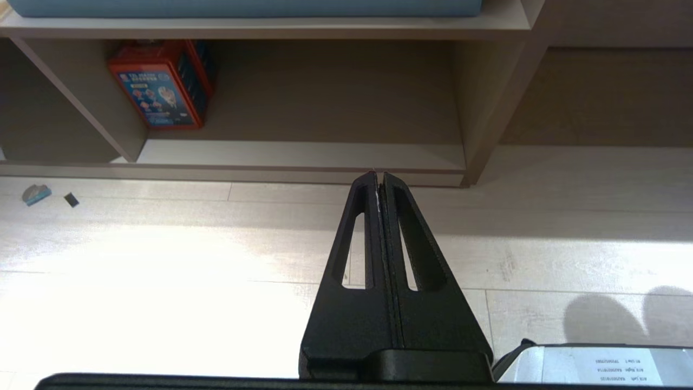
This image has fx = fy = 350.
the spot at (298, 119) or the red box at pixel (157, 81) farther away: the spot at (298, 119)
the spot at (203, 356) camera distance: 68 centimetres
